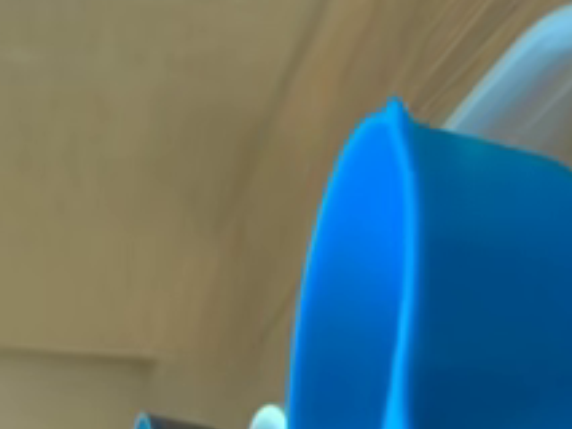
depth to the spot at (x=143, y=71): 63.9 centimetres.
3D distance between the spot at (x=546, y=140) and the spot at (x=245, y=183): 51.3 centimetres.
depth reading for the spot at (x=57, y=328): 112.8 centimetres.
sensor-to-spot at (x=181, y=256) distance: 92.4 centimetres.
the spot at (x=181, y=256) to the spot at (x=57, y=328) dist: 29.6 centimetres.
d(the spot at (x=170, y=170), the spot at (x=143, y=71)): 14.1 centimetres.
depth difference (the spot at (x=165, y=76) farther than the spot at (x=546, y=140)): 46.2 centimetres.
